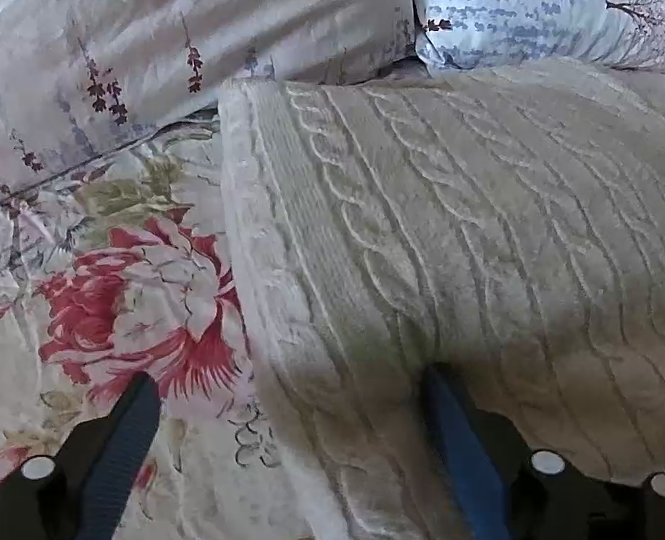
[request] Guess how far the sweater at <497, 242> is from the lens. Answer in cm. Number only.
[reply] 11.6
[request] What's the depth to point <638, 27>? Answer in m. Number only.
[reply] 0.271
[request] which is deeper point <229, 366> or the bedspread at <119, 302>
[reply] bedspread at <119, 302>
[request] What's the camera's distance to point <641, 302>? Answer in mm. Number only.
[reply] 109
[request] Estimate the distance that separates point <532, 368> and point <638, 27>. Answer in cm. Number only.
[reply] 35.1
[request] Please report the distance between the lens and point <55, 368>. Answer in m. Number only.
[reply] 0.159
